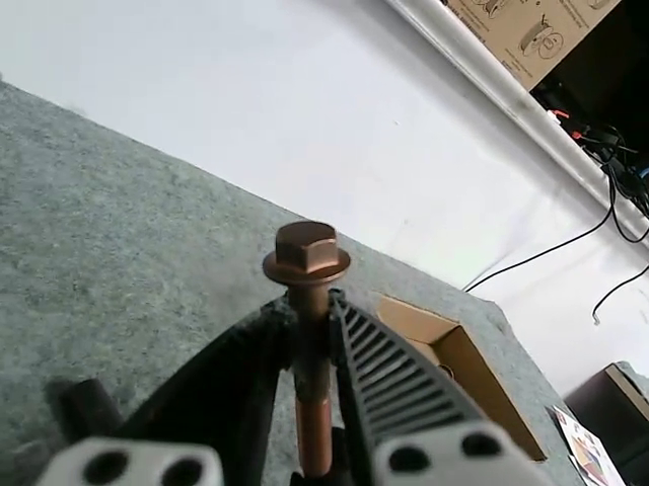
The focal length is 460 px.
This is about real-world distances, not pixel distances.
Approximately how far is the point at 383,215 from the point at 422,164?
0.08 meters

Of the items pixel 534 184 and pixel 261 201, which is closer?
pixel 261 201

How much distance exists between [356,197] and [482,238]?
24.2cm

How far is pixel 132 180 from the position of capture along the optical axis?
1.136 ft

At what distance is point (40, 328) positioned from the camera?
219 mm

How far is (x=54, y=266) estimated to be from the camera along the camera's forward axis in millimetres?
249

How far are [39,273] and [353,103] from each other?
34.6 centimetres

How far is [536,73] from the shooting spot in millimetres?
531

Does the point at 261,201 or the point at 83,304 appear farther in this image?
the point at 261,201

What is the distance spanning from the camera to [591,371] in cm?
110.8

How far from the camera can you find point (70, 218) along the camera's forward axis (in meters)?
0.28

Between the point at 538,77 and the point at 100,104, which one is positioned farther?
the point at 538,77

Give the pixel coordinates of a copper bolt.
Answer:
(307,264)

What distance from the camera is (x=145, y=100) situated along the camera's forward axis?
419mm

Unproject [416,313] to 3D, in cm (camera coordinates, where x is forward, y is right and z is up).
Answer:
(46.5, 9.4, -7.2)

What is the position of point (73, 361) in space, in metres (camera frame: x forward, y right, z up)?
(0.218, -0.118, -0.056)

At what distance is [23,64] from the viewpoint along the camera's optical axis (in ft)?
1.21

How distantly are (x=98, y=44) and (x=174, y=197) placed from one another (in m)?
0.14
